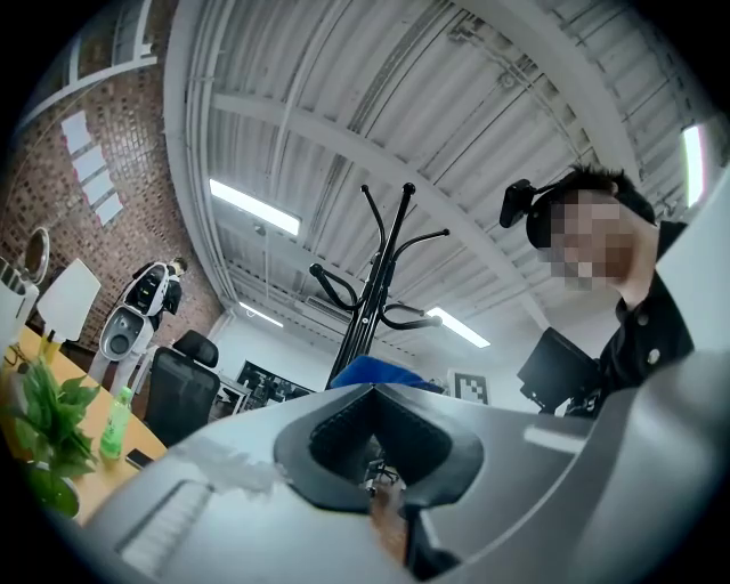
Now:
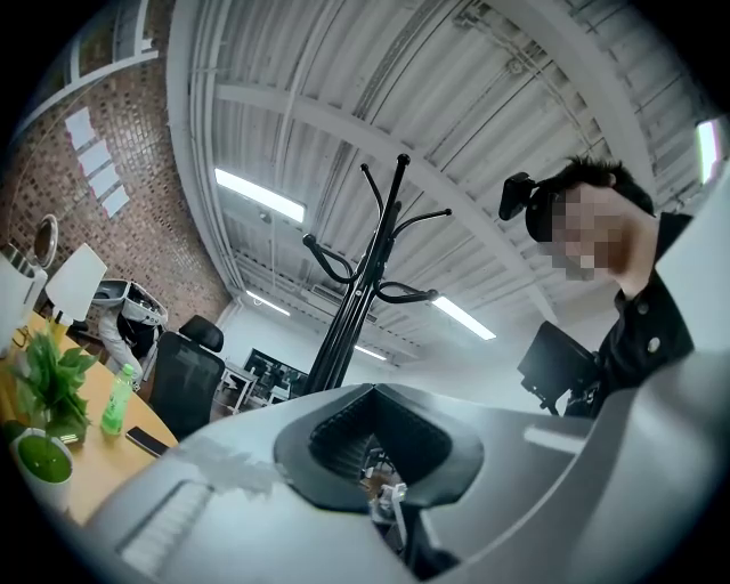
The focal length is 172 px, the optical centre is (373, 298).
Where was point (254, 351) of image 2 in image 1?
[247, 363]
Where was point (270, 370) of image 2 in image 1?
[264, 382]
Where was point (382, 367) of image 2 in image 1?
hidden
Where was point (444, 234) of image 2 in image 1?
[437, 245]
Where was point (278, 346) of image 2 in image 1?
[271, 357]
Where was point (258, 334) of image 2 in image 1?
[251, 346]
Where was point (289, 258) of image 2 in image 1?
[282, 269]
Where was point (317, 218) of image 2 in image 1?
[312, 230]
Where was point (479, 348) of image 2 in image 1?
[473, 356]
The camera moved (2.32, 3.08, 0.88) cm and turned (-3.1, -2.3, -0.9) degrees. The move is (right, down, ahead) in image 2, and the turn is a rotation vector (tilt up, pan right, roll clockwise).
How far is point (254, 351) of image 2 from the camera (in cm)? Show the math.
Match in image 1: (247, 363)
Lens distortion: too large to triangulate
Depth ≈ 416.4 cm
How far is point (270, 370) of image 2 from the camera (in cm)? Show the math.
Match in image 1: (264, 382)
Lens distortion: too large to triangulate
Depth ≈ 417.6 cm
